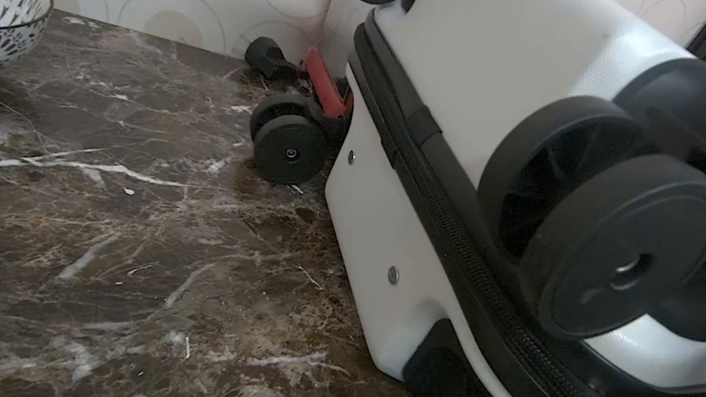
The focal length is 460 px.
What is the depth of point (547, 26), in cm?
19.5
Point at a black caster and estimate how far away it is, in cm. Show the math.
Pixel: (287, 131)
Edges: (253, 145), (325, 132)
Size in pixels = sqrt((325 - 253)^2 + (145 - 132)^2) = 73 px
True size ≈ 5.3 cm
Distance from the camera = focal length * true size / size in pixels = 460 * 5.3 / 73 = 33.4 cm
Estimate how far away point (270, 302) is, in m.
0.295
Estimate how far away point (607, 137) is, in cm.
15.4
